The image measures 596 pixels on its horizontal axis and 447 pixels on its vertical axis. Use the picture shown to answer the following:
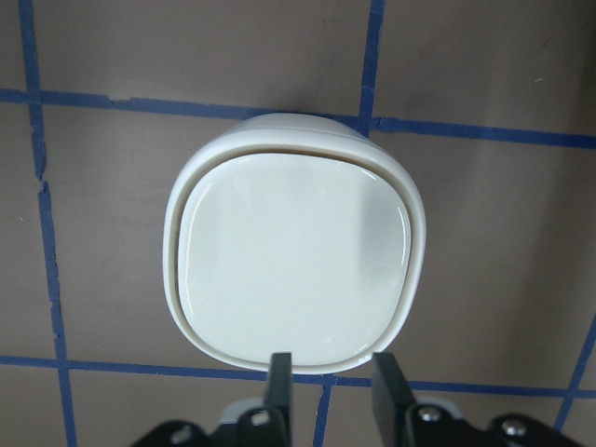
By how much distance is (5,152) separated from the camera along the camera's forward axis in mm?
324

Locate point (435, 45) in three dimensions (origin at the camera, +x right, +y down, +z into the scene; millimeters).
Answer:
(94, -125, 306)

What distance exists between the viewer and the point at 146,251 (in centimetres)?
35.8

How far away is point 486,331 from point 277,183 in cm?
28.7

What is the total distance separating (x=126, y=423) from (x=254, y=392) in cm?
13.3

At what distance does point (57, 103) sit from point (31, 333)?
0.210 metres

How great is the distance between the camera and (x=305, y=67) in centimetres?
31.0

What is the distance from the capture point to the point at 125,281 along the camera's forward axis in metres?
0.368

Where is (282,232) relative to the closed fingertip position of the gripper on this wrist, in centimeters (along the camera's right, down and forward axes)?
(-2.1, -5.4, 5.0)

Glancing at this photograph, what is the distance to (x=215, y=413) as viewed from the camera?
1.379 feet

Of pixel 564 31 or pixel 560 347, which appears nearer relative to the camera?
pixel 564 31

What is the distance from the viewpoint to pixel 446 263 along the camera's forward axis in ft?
1.206

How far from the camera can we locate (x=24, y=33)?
0.295 metres

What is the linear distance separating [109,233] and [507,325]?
35.7cm

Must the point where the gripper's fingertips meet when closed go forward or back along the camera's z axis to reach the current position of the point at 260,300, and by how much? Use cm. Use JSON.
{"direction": "forward", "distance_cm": 6.2}

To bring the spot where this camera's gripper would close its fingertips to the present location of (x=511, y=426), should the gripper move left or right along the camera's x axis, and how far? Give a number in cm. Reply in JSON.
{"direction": "right", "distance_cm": 4.0}

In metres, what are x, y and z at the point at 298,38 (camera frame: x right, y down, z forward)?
(-0.004, -0.128, 0.303)

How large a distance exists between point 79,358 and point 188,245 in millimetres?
262

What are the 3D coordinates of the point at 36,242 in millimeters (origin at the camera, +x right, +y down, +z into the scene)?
(-219, 18, 352)

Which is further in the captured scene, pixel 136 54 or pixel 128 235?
pixel 128 235

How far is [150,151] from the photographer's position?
329mm

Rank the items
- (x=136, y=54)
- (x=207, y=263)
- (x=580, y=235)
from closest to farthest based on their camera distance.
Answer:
1. (x=207, y=263)
2. (x=136, y=54)
3. (x=580, y=235)

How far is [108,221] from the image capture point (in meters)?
0.347

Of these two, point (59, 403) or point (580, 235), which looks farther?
point (59, 403)

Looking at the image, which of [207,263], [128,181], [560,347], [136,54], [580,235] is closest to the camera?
[207,263]

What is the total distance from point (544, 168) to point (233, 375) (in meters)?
0.325

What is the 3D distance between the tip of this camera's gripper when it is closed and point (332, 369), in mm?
82
